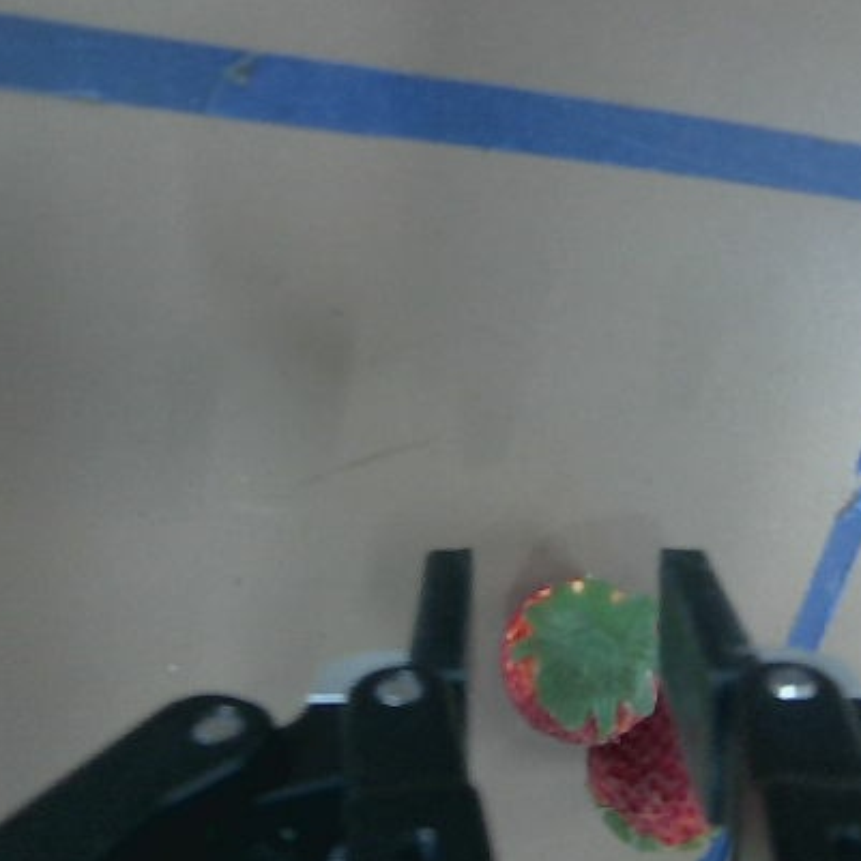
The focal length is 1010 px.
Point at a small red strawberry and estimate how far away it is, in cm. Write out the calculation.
Pixel: (578, 655)
Edges: (578, 578), (578, 743)
Size in the image = 743 - 578 = 165 px
Physical size ≈ 2.9 cm
Distance = focal length × physical size / size in the image = 1010 × 2.9 / 165 = 17.8 cm
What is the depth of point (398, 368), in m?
0.151
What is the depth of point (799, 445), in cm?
18.4
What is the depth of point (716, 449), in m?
0.178
